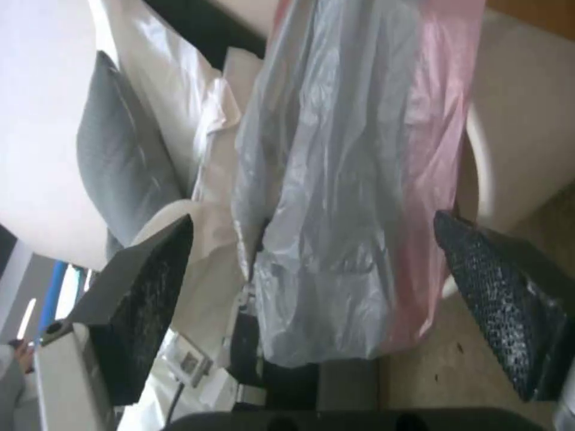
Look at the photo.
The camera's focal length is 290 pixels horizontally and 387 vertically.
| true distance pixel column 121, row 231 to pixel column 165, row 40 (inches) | 14 |
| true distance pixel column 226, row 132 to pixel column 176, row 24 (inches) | 11 |
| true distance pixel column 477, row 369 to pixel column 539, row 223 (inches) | 9 |
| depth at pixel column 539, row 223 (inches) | 19 |
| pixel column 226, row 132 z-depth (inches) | 27 |
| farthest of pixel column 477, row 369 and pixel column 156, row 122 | pixel column 156, row 122 |
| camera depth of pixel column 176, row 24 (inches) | 29 |
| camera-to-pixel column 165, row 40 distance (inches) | 27 |
